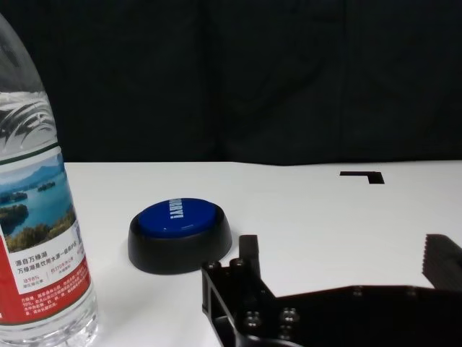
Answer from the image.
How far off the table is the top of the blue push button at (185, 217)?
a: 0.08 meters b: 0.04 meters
b

